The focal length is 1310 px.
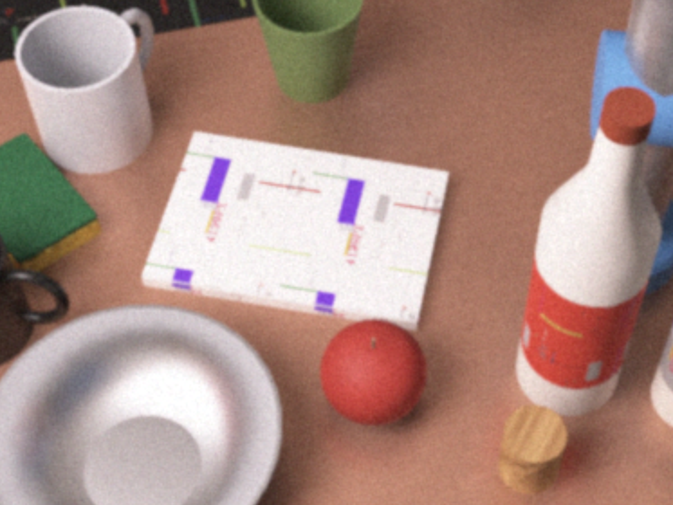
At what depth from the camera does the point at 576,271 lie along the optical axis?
0.80 m

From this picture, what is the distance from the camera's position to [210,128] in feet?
3.64

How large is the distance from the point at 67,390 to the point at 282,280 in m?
0.17

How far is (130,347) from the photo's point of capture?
3.149 ft

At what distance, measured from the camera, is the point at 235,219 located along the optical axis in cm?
104.1

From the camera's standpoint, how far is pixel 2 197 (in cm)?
104.1

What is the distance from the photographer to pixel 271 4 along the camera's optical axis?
3.594ft

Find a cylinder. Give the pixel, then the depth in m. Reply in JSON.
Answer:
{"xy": [533, 448], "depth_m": 0.878}

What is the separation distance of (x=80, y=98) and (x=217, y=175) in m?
0.12

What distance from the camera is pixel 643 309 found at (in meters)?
1.00

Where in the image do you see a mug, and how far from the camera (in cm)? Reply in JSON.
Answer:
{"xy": [78, 60], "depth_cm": 109.7}

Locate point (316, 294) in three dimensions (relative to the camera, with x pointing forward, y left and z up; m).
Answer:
(0.999, 0.015, -0.032)

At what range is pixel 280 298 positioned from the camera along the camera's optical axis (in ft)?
3.28

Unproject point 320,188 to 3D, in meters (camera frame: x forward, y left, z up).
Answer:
(1.056, 0.013, 0.051)
